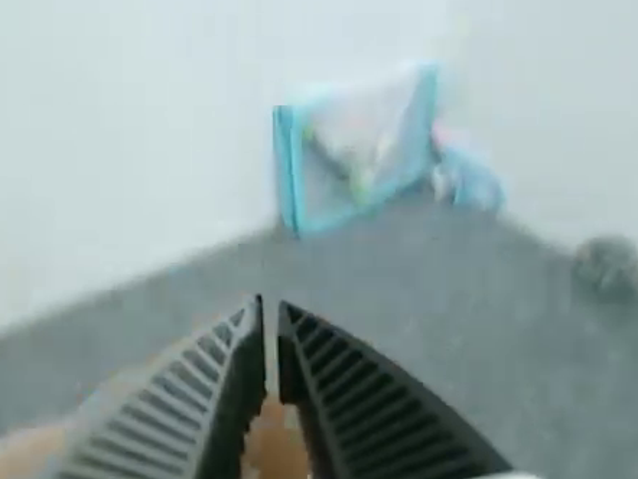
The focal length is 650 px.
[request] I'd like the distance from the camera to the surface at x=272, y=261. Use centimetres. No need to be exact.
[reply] 55 cm or so.
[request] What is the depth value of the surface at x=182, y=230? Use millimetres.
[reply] The depth is 541 mm.
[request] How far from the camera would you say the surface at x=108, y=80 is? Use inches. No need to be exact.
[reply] 17 in, roughly.
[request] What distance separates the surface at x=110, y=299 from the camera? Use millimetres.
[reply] Close to 498 mm.
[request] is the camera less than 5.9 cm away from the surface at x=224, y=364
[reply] no
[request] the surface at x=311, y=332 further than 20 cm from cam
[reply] no
